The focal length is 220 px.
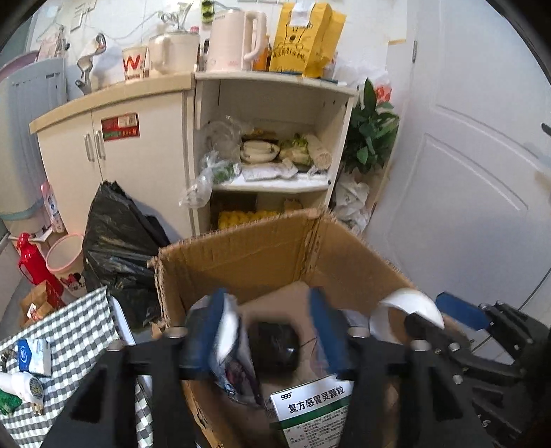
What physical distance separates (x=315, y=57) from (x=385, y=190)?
2.189ft

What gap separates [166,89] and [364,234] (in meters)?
1.10

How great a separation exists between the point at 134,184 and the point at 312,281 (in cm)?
63.8

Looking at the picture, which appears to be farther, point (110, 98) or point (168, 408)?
point (110, 98)

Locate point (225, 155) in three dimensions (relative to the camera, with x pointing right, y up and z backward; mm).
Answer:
(-167, 233, -702)

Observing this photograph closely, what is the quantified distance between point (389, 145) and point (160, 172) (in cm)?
85.1

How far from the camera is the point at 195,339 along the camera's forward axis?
0.249ft

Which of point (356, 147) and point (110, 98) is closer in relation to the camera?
point (110, 98)

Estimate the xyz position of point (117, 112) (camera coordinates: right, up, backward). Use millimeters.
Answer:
(-468, 347, -460)

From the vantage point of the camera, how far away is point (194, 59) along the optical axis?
1.637 feet

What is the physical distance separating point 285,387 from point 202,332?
220 millimetres

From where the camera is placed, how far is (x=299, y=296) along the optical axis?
0.34m

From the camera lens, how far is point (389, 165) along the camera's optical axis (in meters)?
0.88

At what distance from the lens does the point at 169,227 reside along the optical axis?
2.395 ft

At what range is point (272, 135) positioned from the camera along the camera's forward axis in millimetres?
917

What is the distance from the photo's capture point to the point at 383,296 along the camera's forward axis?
23.0 centimetres

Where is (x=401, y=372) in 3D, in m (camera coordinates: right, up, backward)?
(0.051, -0.058, -0.060)

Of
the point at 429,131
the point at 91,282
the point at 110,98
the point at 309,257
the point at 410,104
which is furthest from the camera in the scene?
the point at 410,104

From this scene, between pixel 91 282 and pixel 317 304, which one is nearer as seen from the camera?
pixel 317 304

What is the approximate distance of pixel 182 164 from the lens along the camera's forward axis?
1.975ft

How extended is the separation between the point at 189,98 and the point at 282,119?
0.52m

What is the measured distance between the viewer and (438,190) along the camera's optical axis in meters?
0.60

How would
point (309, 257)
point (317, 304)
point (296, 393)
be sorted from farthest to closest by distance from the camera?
point (309, 257), point (296, 393), point (317, 304)
